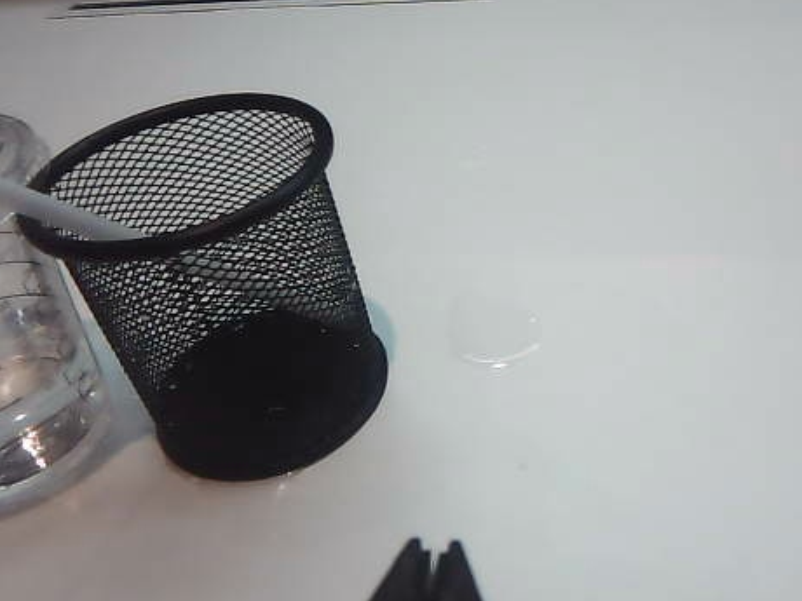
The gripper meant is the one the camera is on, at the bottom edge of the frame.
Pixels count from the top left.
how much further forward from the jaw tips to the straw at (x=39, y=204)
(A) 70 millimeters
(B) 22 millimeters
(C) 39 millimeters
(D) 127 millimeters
D

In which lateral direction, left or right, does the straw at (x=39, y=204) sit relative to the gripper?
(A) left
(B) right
A

